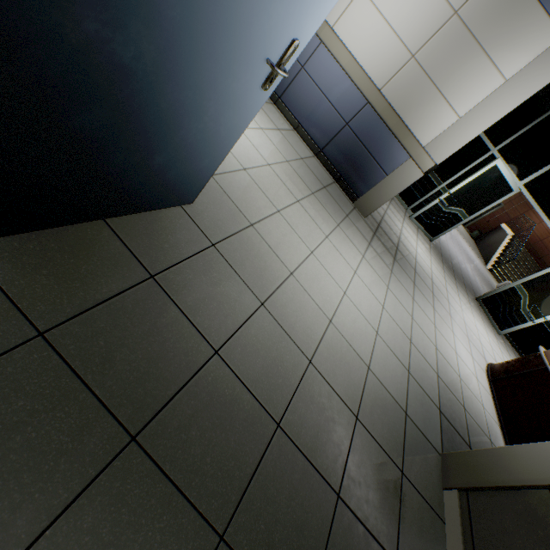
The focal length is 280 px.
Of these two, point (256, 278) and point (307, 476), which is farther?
point (256, 278)

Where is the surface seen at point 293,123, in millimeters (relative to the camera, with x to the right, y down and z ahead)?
(281, -2310, 4188)

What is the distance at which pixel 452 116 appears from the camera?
3373 mm

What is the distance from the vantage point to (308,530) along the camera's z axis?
126 centimetres

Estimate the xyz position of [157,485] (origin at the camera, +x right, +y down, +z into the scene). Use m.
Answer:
(-0.42, 0.75, 0.98)

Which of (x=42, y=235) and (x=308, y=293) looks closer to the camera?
(x=42, y=235)

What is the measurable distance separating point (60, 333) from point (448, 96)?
438 centimetres

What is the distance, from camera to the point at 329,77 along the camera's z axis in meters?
3.76

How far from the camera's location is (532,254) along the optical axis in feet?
55.2

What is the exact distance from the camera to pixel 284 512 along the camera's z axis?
123 centimetres

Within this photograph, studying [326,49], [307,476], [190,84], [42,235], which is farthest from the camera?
[326,49]

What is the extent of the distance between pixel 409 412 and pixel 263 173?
2.57 metres

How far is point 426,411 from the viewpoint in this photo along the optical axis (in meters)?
2.53

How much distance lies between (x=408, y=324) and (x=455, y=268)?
5.41 m

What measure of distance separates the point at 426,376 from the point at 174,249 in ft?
9.25

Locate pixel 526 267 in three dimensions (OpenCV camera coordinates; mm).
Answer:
(13482, -392, 14750)

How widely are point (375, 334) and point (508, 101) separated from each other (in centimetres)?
306

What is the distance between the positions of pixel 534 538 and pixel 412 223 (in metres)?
6.07

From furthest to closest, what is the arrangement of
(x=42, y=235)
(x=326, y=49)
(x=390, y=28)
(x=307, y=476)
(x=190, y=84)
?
(x=326, y=49)
(x=390, y=28)
(x=307, y=476)
(x=42, y=235)
(x=190, y=84)

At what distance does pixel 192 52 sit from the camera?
0.87 metres

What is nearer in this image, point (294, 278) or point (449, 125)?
point (294, 278)

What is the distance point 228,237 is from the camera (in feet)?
6.30

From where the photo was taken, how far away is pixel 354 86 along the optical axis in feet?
12.1
